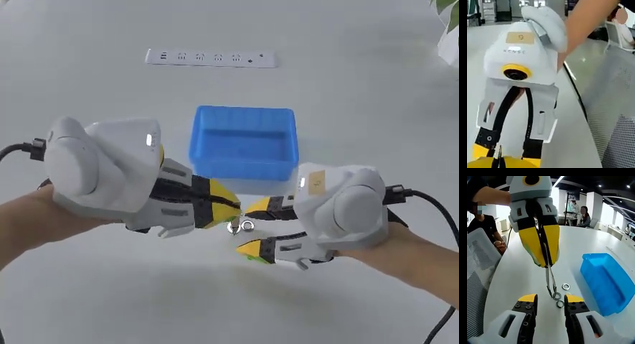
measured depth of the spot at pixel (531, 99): 17.4 centimetres
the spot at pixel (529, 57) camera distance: 12.3 centimetres
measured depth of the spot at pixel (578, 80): 226.6 centimetres
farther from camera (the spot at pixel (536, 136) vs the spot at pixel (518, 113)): the spot at pixel (518, 113)
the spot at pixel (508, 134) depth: 25.8 centimetres
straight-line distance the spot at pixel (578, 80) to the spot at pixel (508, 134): 207.5 centimetres
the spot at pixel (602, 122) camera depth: 30.8 centimetres
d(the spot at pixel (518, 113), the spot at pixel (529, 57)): 21.4 centimetres
